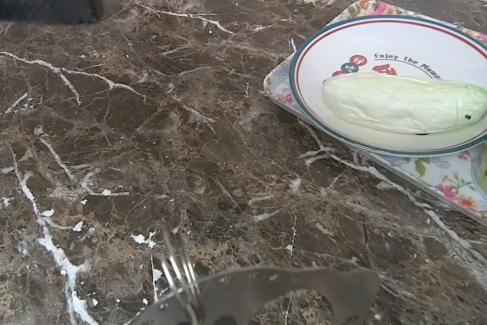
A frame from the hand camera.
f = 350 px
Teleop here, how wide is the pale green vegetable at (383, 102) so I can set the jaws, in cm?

It measures about 4.6 cm.

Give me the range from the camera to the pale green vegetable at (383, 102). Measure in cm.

Roughly 30.4 cm from the viewpoint.

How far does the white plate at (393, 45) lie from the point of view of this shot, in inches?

I'd say 15.7 in.

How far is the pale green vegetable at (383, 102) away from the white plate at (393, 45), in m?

roughly 0.133 m

